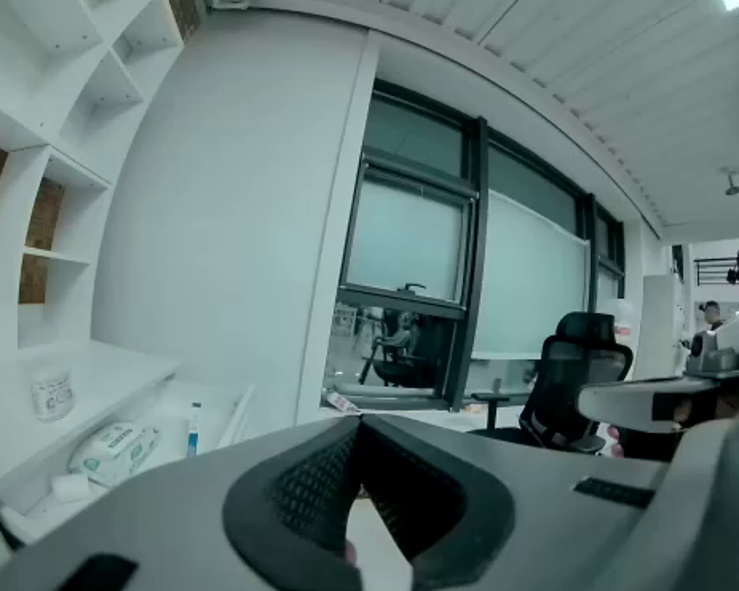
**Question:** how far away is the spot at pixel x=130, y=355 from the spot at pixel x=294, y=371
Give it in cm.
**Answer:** I'd say 62.4 cm.

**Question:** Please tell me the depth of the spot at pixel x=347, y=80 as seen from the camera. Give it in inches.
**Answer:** It's about 40.8 in away.

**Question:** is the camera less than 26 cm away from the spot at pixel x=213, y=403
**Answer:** Nope

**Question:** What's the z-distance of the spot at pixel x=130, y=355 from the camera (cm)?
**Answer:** Looks like 50.6 cm.

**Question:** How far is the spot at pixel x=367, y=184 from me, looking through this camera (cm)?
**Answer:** Its depth is about 140.5 cm.

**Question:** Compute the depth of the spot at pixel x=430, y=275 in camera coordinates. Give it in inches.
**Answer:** That's 60.5 in.

